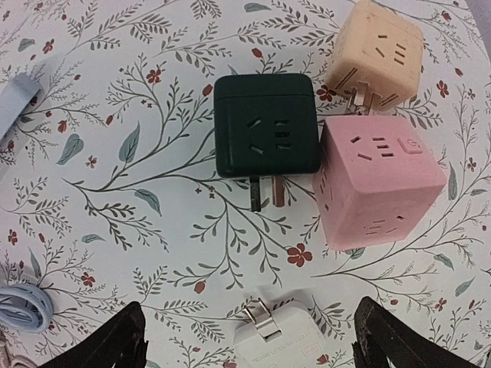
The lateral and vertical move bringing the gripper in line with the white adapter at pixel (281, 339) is 26 mm right and 93 mm down.
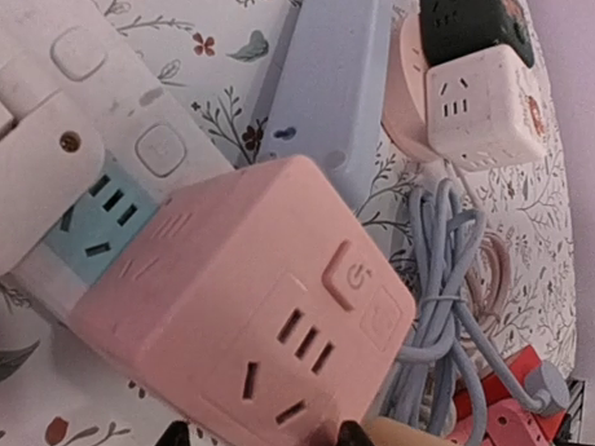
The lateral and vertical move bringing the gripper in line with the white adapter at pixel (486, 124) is 117 mm right and 43 mm up.
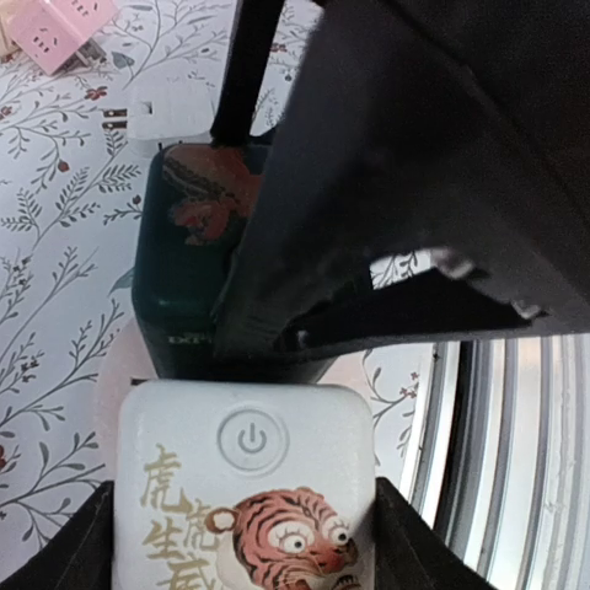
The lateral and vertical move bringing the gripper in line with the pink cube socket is 144 mm left and 158 mm up.
